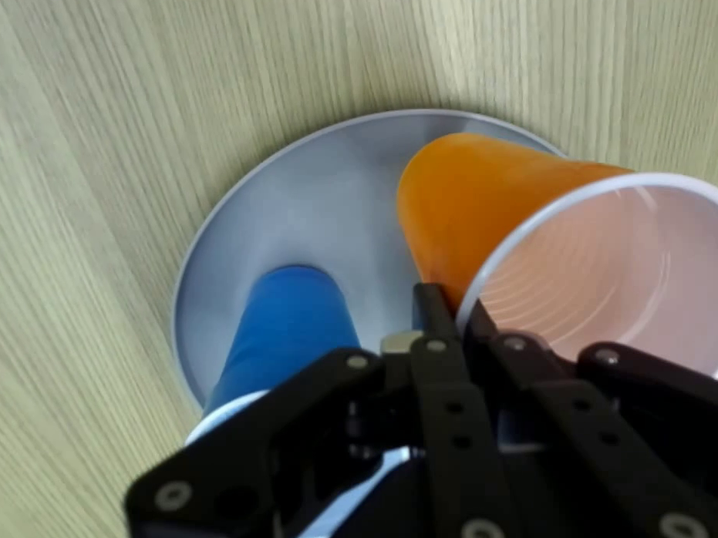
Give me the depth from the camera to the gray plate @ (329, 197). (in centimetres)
Roughly 29.8 cm.
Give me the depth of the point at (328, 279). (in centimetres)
31.8 cm from the camera.
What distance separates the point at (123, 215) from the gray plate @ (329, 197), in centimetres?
Roughly 10.8 cm in a straight line.
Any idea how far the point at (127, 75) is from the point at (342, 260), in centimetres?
14.4 cm
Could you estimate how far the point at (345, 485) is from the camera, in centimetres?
Looks like 12.2 cm.
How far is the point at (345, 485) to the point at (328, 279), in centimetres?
I get 20.1 cm.
